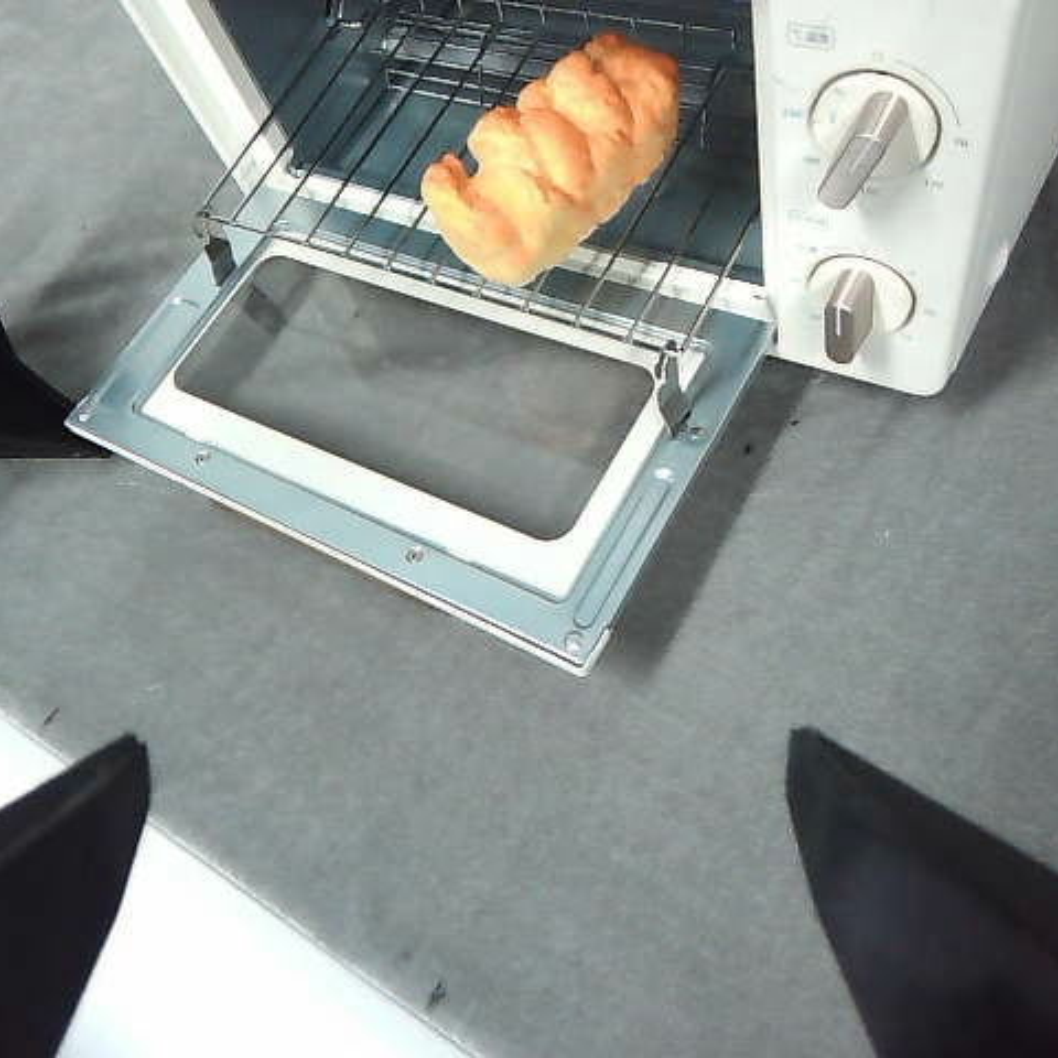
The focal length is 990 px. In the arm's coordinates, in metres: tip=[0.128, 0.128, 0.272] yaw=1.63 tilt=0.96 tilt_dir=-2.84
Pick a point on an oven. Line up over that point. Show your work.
Oven: pixel (977, 135)
Where the gripper would land: (716, 1002)
Gap right in the image: about 0.112 m
Gap up in the image: about 0.195 m
Image right, in the arm's axes = (cos(yaw), sin(yaw)) = (cos(1.63), sin(1.63)) = (-0.059, 0.998)
Image up, in the arm's axes = (-sin(yaw), cos(yaw)) = (-0.998, -0.059)
Move = gap right * image right + gap up * image up = 0.112 * (-0.059, 0.998) + 0.195 * (-0.998, -0.059) = (-0.201, 0.100) m
New position = tip + move = (0.128, 0.128) + (-0.201, 0.100) = (-0.073, 0.228) m
Distance to move = sqrt((-0.201)^2 + 0.100^2) = 0.225 m
Lined up before the move (within 0.02 m)? 0.225 >= 0.02, so no
